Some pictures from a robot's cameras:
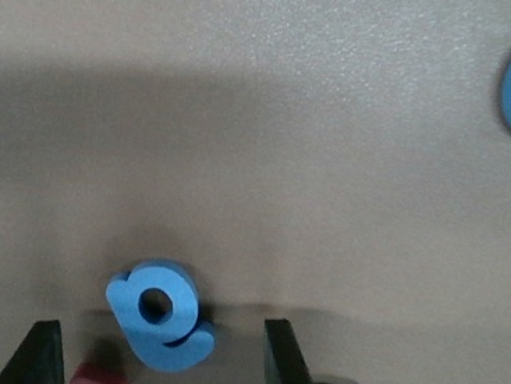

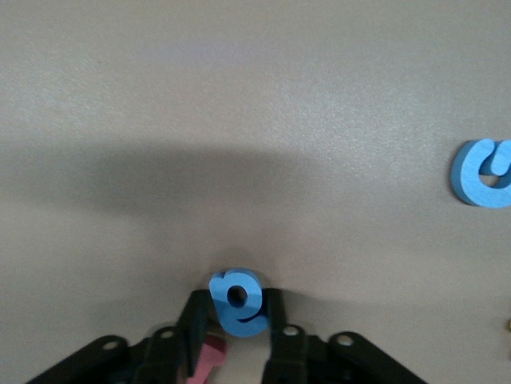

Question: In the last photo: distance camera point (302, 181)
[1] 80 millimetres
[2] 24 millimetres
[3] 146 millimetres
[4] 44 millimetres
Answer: 3

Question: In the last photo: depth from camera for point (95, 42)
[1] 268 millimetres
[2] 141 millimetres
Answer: 2

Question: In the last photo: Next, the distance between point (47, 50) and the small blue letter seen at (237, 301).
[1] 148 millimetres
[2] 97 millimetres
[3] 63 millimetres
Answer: 1

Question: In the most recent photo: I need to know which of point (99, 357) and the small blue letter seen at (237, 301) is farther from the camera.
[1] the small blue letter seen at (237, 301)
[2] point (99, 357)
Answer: 1

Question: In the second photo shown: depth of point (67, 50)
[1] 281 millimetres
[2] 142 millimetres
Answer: 2

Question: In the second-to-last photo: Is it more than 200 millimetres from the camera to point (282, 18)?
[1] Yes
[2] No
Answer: 2

